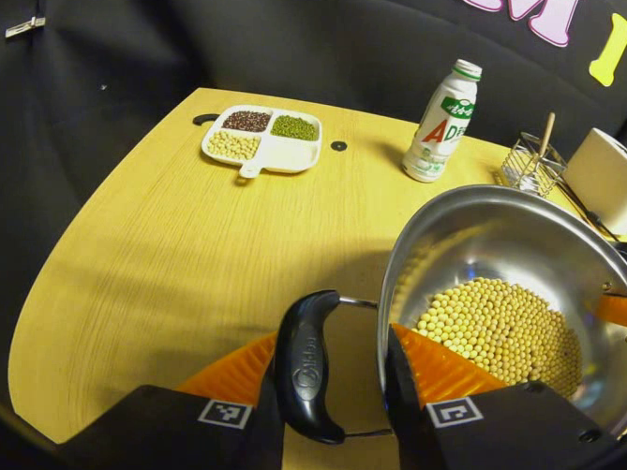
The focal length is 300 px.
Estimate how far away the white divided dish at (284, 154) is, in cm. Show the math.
Actual size ≈ 16.2 cm
Edge pixels: (205, 135), (319, 151)
Apparent size = sqrt((319 - 205)^2 + (151 - 135)^2) = 115 px
Distance from the camera = focal length * actual size / apparent size = 300 * 16.2 / 115 = 42.3 cm
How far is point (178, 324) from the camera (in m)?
0.19
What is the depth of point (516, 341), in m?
0.19
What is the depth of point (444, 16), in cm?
50.4
